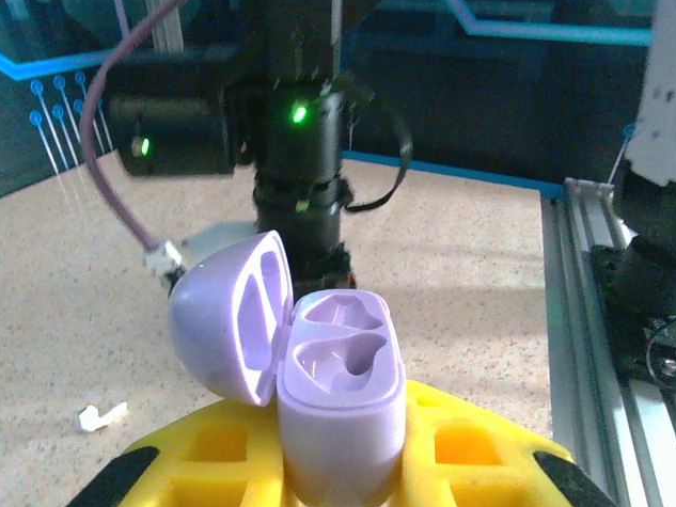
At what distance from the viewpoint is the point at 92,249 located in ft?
1.55

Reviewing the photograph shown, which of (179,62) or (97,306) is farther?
(97,306)

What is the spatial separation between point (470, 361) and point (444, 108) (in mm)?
466

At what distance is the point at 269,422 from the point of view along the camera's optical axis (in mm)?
69

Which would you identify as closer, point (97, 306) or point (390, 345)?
point (390, 345)

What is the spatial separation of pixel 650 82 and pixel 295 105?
25.6cm

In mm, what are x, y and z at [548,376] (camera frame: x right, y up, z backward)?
(169, -98, -331)

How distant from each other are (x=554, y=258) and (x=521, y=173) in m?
0.23

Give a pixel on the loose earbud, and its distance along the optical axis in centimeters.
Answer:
(100, 421), 28.5 centimeters

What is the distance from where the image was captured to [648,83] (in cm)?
29.2

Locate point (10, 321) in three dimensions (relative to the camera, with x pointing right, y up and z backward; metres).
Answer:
(-0.296, -0.062, -0.372)

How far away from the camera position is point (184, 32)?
767mm

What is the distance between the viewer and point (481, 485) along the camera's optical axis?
0.178ft

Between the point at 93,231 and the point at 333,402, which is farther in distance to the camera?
the point at 93,231

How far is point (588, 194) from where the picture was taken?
613 millimetres

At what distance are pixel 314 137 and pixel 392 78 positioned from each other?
20.00 inches

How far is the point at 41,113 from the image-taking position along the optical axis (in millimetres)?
605

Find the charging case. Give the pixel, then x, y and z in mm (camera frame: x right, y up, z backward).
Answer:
(344, 413), at (1, -21, -55)

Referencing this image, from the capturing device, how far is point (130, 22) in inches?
28.02
